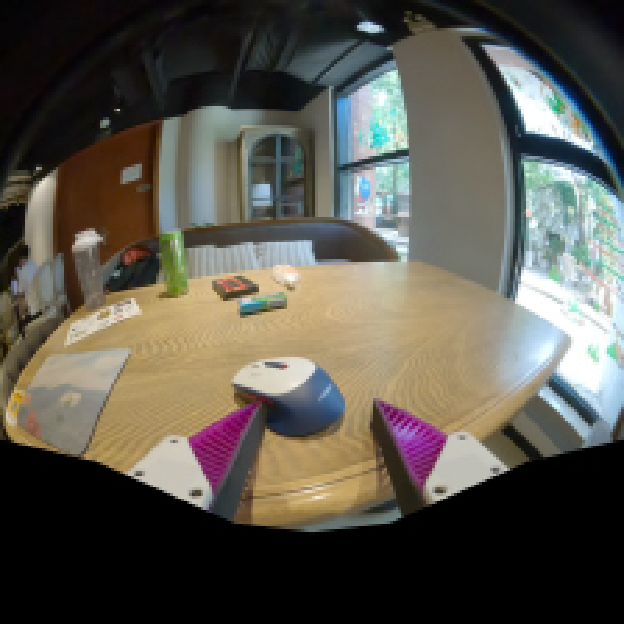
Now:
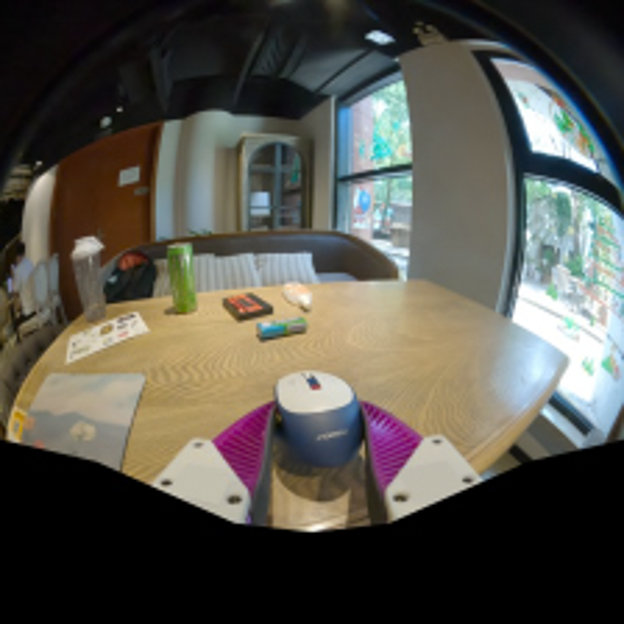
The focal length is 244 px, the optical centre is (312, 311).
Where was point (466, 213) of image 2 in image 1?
[464, 195]
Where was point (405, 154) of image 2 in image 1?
[402, 140]
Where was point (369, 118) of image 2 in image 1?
[366, 106]
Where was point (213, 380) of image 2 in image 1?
[189, 350]
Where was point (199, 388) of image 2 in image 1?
[175, 357]
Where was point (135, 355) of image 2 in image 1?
[125, 333]
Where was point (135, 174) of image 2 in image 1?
[137, 171]
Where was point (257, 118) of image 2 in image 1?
[256, 111]
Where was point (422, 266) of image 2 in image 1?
[422, 251]
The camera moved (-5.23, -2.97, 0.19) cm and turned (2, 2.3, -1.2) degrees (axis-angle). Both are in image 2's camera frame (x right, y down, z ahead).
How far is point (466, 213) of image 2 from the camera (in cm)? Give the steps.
Match in image 1: (464, 195)
Lens distortion: too large to triangulate
Depth ≈ 99.6 cm
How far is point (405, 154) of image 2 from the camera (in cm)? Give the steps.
Match in image 1: (402, 140)
Lens distortion: too large to triangulate
Depth ≈ 148.7 cm
